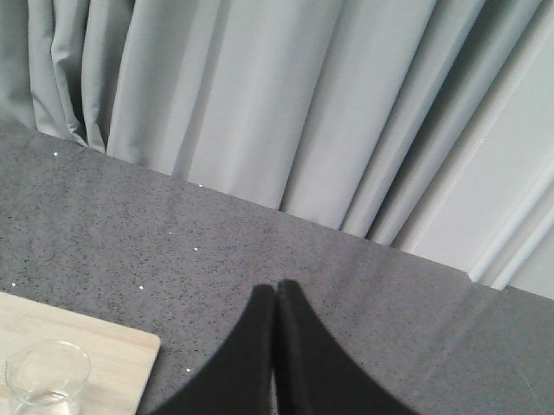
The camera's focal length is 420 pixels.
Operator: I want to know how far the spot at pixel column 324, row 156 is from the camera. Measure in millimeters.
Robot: 686 millimeters
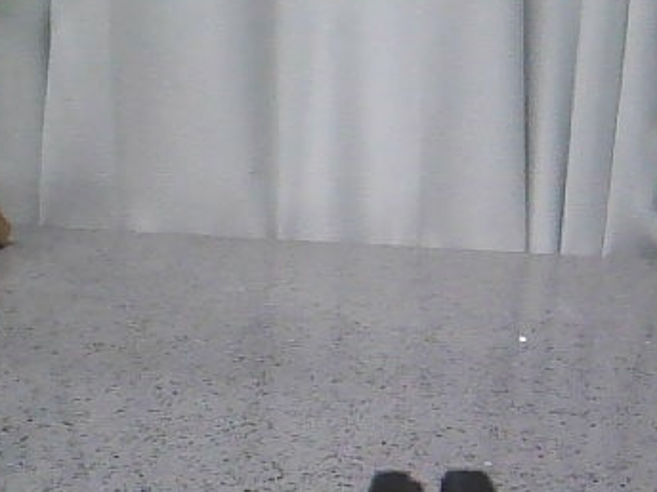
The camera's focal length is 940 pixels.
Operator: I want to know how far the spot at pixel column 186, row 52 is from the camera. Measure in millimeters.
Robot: 715 millimeters
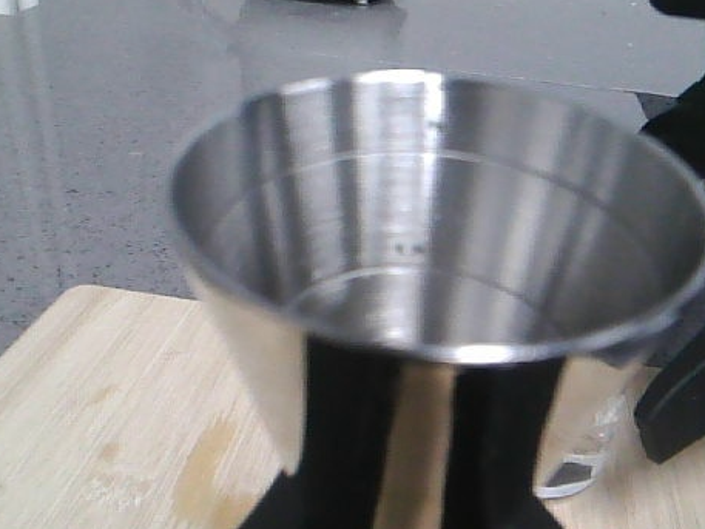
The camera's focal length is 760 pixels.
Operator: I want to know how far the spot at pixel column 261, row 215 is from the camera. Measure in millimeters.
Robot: 98 millimeters
